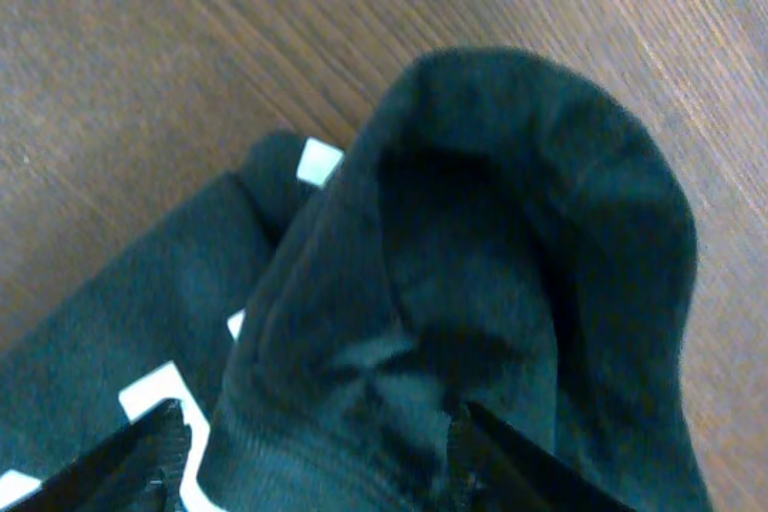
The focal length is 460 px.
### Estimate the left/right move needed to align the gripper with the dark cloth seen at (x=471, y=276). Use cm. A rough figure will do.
3 cm to the right or so.

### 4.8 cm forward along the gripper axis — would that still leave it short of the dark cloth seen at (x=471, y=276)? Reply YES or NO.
NO.

